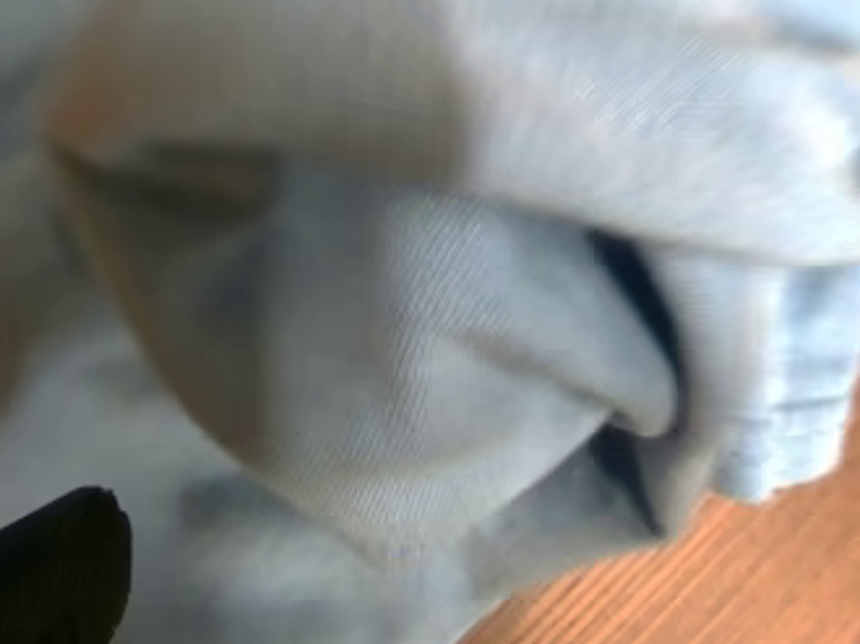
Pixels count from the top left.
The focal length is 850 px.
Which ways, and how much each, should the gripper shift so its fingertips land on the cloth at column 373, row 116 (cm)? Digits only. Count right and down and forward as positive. -1.3, -4.5, 1.2
